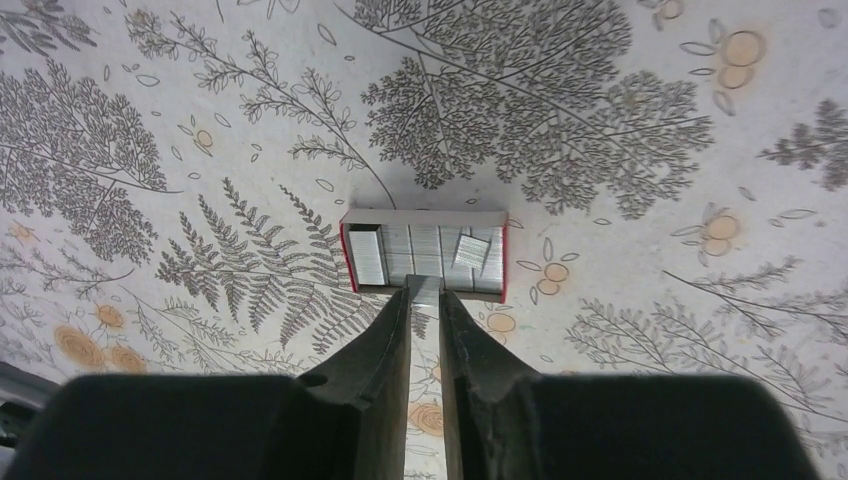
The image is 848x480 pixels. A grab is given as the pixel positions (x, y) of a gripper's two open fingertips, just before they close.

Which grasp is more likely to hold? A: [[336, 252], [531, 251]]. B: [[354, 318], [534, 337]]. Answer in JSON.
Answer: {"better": "A", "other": "misses"}

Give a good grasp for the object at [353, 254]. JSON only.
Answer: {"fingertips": [[339, 246], [525, 256]]}

